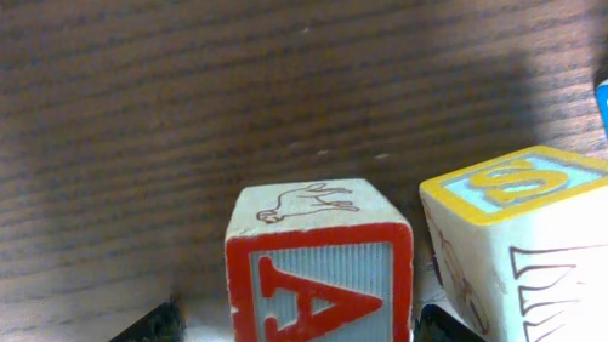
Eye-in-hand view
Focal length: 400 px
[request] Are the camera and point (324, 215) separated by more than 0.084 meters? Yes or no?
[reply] No.
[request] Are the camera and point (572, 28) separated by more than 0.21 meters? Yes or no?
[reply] No.
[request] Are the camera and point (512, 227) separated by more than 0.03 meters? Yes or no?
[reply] Yes.
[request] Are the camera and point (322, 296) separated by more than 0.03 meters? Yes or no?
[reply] Yes.
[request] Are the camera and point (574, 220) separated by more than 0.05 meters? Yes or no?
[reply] Yes.
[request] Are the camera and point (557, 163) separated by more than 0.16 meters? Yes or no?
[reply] No.
